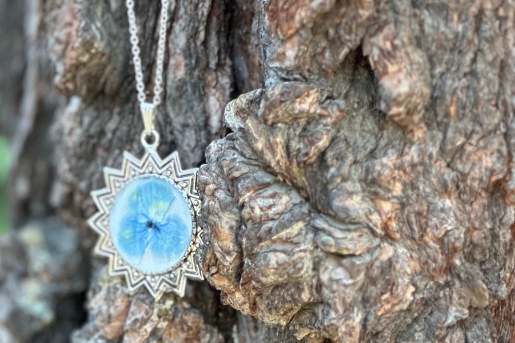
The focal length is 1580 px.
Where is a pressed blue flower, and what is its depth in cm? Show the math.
Location: (152, 224)
Edges: (146, 176), (156, 274)
Size in the image = √((156 - 146)² + (274 - 176)²) = 99 px
Real size ≈ 2.4 cm
Depth = focal length × real size / size in the image = 1580 × 2.4 / 99 = 38.3 cm
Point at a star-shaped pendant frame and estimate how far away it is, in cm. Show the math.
Location: (104, 221)
Edges: (145, 146), (156, 298)
Size in the image = √((156 - 145)² + (298 - 146)²) = 152 px
Real size ≈ 3.7 cm
Depth = focal length × real size / size in the image = 1580 × 3.7 / 152 = 38.5 cm
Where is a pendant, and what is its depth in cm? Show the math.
Location: (148, 221)
Edges: (144, 133), (157, 296)
Size in the image = √((157 - 144)² + (296 - 133)²) = 164 px
Real size ≈ 3.9 cm
Depth = focal length × real size / size in the image = 1580 × 3.9 / 164 = 37.6 cm
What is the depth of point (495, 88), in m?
0.350
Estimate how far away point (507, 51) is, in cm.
35.0
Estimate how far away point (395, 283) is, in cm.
34.0
